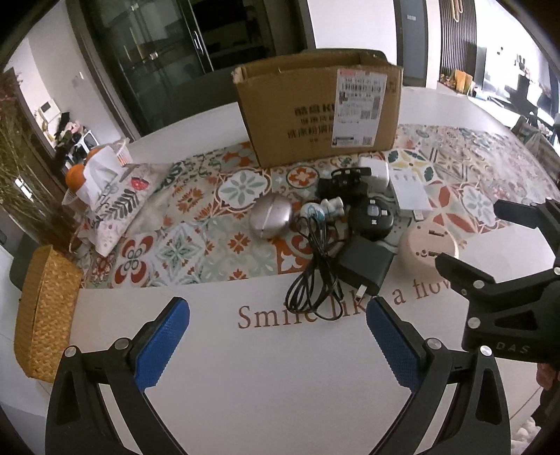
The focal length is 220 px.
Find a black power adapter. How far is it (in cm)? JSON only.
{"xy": [362, 266], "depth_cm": 19.0}
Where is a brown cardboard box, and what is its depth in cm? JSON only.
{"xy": [286, 93], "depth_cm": 23.3}
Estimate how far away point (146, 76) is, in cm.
106.1
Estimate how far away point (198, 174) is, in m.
0.38
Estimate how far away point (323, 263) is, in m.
0.21
